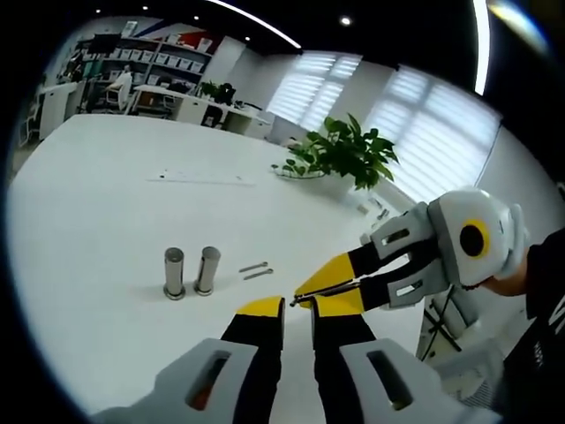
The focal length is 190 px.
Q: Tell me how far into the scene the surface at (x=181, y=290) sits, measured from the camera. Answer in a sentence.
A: The range from the camera to the surface at (x=181, y=290) is 17 centimeters.
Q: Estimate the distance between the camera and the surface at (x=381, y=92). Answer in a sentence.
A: Along the camera's viewing axis, the surface at (x=381, y=92) is 224 centimeters out.
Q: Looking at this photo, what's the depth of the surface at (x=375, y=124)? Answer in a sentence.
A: The depth at the surface at (x=375, y=124) is 237 centimeters.
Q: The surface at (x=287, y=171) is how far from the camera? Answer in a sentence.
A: The range from the camera to the surface at (x=287, y=171) is 78 centimeters.
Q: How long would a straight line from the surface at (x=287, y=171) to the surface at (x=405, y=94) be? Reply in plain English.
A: Straight-line distance, the surface at (x=287, y=171) to the surface at (x=405, y=94): 266 centimeters.
